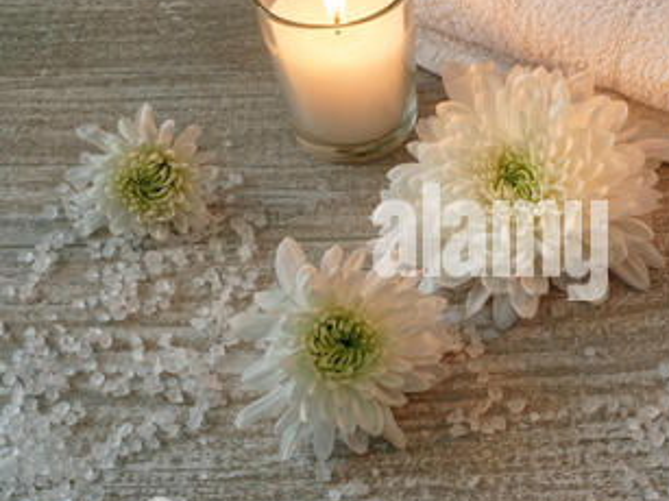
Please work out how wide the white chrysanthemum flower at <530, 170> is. 71 millimeters
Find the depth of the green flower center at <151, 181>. 490 millimeters
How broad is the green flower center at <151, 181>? 22 millimeters
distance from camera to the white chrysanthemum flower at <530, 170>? 462 millimeters
